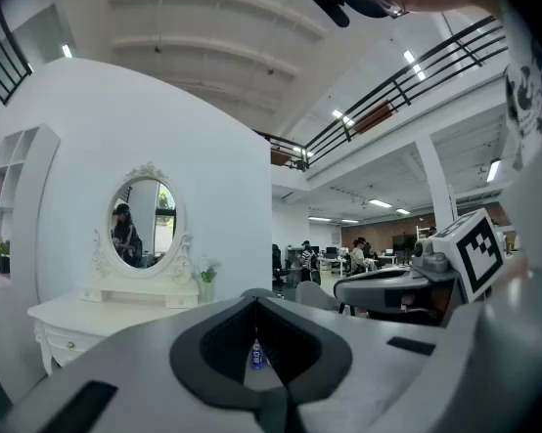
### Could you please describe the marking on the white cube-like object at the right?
A black-and-white square marker pattern.

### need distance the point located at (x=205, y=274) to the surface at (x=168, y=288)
around 23.9 centimeters

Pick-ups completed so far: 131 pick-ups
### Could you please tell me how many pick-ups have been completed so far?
131 pick-ups.

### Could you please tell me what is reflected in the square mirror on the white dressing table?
The mirror is oval; it reflects a person.

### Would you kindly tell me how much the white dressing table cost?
I'm sorry, but the photo can't show what the dressing table cost.

